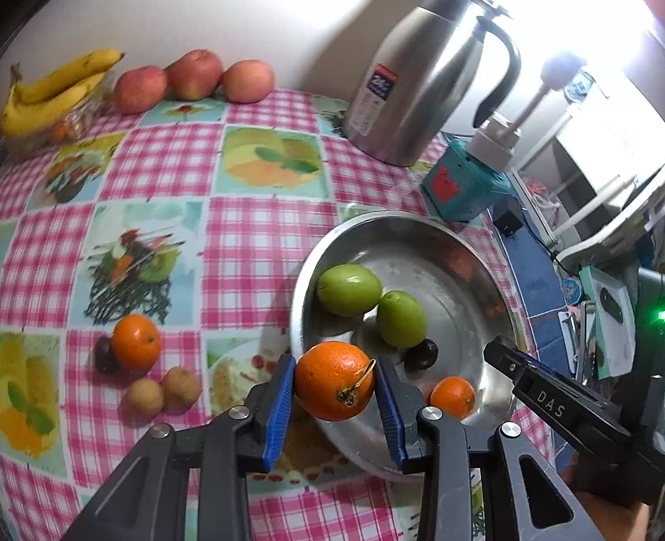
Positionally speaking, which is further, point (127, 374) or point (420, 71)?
point (420, 71)

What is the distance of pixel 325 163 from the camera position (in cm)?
29.5

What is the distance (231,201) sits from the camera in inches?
9.17

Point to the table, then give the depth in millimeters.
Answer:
[261, 226], 231 millimeters

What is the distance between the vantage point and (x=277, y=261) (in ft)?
0.72

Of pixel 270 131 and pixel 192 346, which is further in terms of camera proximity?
pixel 270 131

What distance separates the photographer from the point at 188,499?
0.370 ft

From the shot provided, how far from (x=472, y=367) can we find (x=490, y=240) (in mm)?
202

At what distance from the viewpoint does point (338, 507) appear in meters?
0.14

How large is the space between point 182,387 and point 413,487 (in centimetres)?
19.2

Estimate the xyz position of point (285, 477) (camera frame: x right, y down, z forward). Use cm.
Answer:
(-3.2, 14.2, 14.4)

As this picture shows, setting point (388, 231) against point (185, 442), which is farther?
point (388, 231)

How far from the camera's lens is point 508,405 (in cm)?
19.4

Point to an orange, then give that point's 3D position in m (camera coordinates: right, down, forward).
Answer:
[334,380], at (0.001, 0.042, 0.097)

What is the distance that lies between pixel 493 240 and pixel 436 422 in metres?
0.37

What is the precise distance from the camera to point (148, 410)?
123 millimetres

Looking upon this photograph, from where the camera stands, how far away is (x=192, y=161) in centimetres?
23.8

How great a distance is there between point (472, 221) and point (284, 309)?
30.1 cm

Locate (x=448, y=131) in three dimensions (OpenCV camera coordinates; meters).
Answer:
(0.247, -0.302, 0.490)
